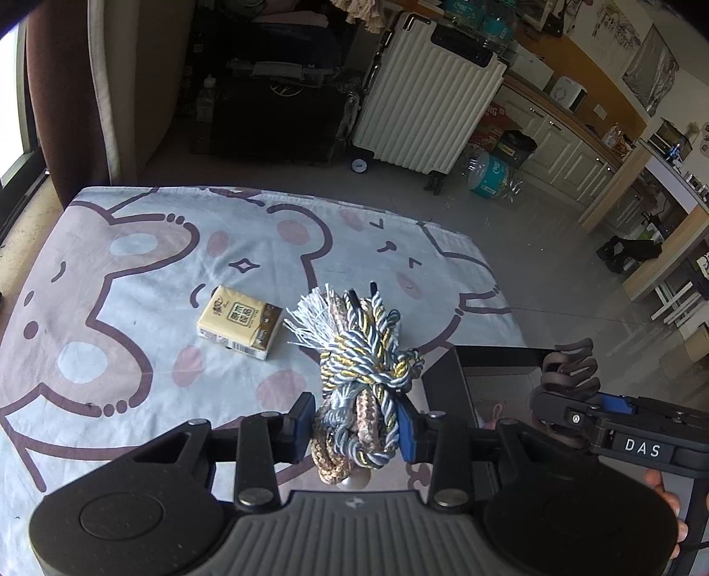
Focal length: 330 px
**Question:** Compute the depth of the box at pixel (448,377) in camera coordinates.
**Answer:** ~32.0 cm.

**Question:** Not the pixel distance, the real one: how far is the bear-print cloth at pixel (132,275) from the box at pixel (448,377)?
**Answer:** ~36.7 cm.

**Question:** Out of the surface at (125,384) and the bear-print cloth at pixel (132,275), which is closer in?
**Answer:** The surface at (125,384).

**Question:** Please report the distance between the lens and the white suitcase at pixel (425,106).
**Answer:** ~78.7 cm.

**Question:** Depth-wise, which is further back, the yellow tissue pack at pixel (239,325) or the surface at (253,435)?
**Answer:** The yellow tissue pack at pixel (239,325).

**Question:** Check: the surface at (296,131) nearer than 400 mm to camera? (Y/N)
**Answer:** N.

